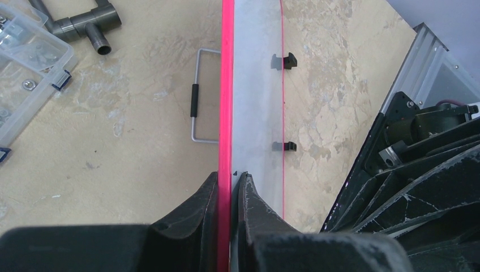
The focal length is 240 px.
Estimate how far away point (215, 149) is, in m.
0.39
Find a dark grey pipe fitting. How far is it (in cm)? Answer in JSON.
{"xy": [69, 28], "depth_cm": 32.0}
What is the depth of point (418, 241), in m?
0.13
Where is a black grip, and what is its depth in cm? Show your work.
Position in the image: (194, 106)
Endpoints: (193, 117), (195, 84)
Size in the image = sqrt((195 - 193)**2 + (117 - 84)**2) = 33 px
Physical size ~ 5.2 cm
Distance from the camera = focal length * physical size / size in the image = 240 * 5.2 / 33 = 37.8 cm
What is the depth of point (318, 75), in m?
0.47
